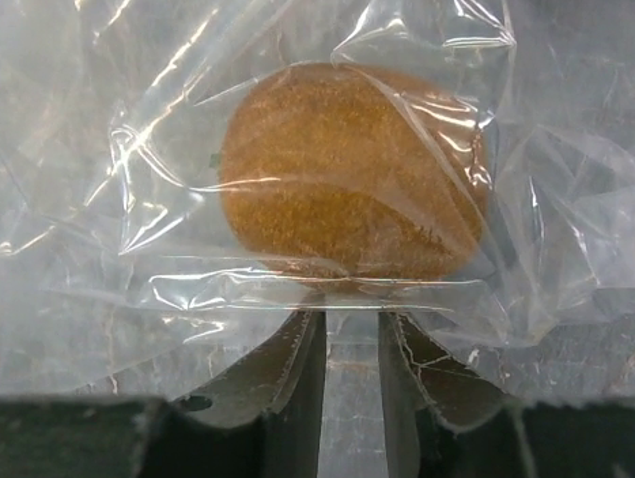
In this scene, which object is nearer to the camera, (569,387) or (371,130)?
(371,130)

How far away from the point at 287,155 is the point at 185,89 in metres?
0.040

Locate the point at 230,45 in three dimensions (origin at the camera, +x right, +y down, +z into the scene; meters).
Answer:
(-0.026, -0.057, 0.160)

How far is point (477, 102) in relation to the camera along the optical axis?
0.156 m

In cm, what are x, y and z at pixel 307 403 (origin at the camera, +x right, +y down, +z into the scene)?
(-0.2, 2.8, 9.2)

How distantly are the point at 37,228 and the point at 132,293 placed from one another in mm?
37

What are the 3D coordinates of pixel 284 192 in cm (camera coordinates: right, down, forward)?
(-0.9, -1.3, 15.3)

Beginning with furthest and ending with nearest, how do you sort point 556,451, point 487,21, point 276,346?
point 487,21, point 276,346, point 556,451

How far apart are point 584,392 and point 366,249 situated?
0.095 metres

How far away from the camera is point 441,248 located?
15.5 cm

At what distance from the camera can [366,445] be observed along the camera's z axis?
0.622 feet

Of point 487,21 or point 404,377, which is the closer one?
point 404,377

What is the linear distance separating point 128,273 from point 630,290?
165mm

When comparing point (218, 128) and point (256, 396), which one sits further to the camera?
point (218, 128)

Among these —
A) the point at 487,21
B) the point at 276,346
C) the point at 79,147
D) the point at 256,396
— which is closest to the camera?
the point at 256,396

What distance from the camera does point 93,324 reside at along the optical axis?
18.8cm

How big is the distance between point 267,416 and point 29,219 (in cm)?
14.8

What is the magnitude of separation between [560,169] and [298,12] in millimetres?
92

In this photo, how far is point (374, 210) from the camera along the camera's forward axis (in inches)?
5.90

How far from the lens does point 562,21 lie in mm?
148

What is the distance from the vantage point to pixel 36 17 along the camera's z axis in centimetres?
16.4

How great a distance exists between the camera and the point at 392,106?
153 mm

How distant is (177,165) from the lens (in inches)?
6.68
